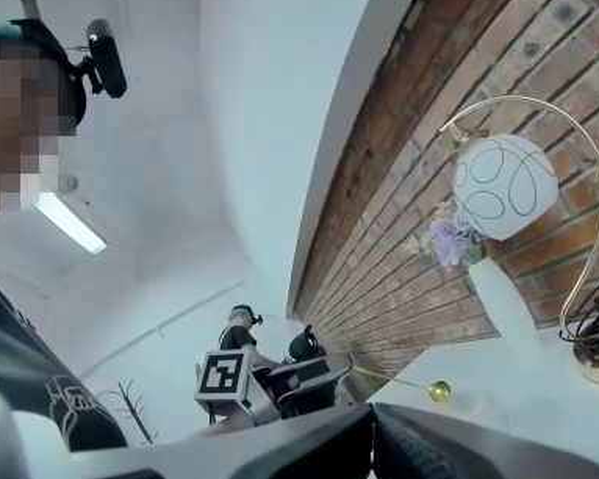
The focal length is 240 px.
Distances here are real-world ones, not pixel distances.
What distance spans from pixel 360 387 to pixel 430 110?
1.986 metres

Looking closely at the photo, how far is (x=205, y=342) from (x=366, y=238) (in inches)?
108.81

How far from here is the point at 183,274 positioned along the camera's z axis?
3186 millimetres

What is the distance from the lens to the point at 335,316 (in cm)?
157.3

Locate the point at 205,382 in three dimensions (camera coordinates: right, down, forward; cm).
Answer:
(-12.1, 16.1, 25.4)

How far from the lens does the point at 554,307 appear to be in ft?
0.899

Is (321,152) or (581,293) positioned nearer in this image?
(581,293)

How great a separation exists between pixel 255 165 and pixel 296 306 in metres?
1.829

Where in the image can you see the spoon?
[437,392]

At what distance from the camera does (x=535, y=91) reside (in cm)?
23.8

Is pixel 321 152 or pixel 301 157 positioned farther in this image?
pixel 301 157

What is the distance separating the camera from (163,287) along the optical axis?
3075 millimetres

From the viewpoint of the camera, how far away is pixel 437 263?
0.562 metres

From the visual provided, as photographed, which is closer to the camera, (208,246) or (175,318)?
(175,318)

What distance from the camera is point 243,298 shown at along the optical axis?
3.171 m

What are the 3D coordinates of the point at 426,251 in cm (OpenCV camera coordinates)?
(34.3, 2.3, 58.7)

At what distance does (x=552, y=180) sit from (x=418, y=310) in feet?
2.094

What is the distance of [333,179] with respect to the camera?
0.915 m
